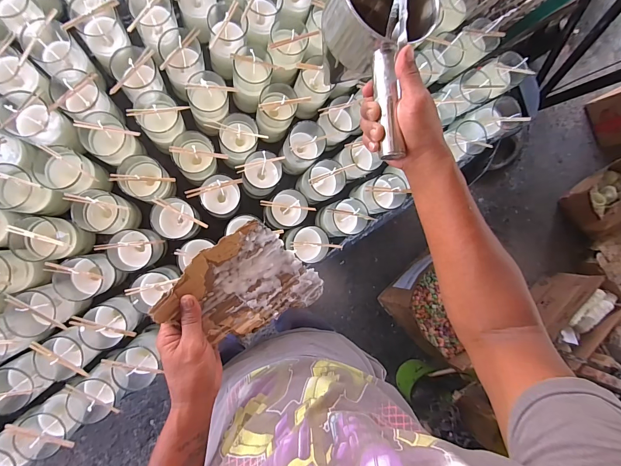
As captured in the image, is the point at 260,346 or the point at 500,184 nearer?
the point at 260,346

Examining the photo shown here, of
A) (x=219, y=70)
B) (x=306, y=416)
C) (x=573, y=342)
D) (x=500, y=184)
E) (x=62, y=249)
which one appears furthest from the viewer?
(x=500, y=184)

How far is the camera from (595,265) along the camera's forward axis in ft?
5.142

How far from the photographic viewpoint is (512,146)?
1554 millimetres

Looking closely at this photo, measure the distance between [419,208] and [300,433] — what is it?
0.921 feet

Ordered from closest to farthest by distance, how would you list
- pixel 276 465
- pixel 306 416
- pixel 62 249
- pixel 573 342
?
1. pixel 276 465
2. pixel 306 416
3. pixel 62 249
4. pixel 573 342

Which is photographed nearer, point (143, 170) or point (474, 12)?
point (143, 170)

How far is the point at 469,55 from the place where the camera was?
0.639 metres

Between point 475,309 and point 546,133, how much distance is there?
1688 millimetres

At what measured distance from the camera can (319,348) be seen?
1.797 feet

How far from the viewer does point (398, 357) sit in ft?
4.775

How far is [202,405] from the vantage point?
0.335m

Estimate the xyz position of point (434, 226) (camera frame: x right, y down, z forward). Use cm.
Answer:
(14.4, -0.8, 37.9)

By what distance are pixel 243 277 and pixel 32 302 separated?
35.9 centimetres

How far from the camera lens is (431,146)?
35.5cm

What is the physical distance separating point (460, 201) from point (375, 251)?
106.6 centimetres

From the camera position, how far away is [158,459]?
311mm

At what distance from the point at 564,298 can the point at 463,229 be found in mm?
1452

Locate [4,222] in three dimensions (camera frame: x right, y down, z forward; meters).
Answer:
(-0.466, -0.017, 0.437)

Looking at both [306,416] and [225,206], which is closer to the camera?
[306,416]

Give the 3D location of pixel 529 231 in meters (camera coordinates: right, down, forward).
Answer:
(1.045, -0.009, 1.587)

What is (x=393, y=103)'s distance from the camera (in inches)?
14.36

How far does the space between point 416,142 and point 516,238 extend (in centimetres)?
151.4
